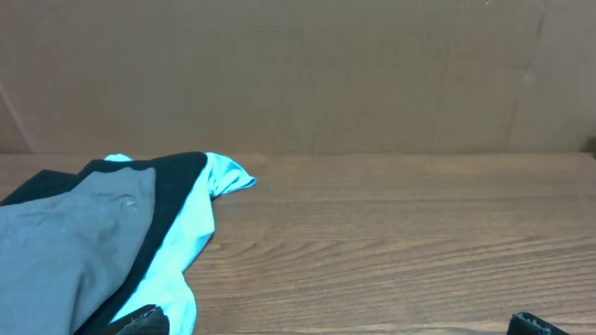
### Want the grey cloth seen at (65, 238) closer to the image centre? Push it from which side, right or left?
Left.

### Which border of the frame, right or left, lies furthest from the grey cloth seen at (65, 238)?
Right.

